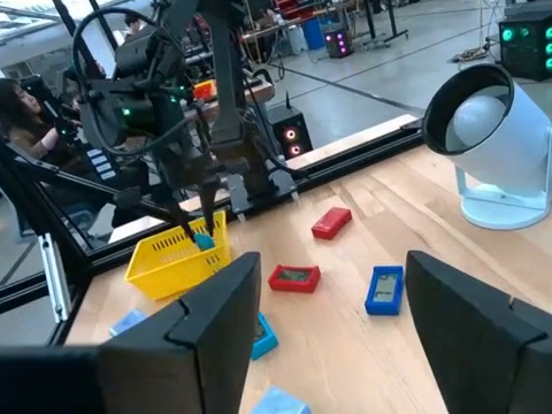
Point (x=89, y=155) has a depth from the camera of 77 inches.
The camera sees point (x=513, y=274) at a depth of 15 inches.
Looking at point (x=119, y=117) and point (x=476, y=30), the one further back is point (x=476, y=30).
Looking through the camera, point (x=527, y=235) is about 17 inches away.
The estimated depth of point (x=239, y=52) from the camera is 24 inches.
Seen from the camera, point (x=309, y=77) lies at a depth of 207 inches.
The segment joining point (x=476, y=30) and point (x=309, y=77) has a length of 90 inches.
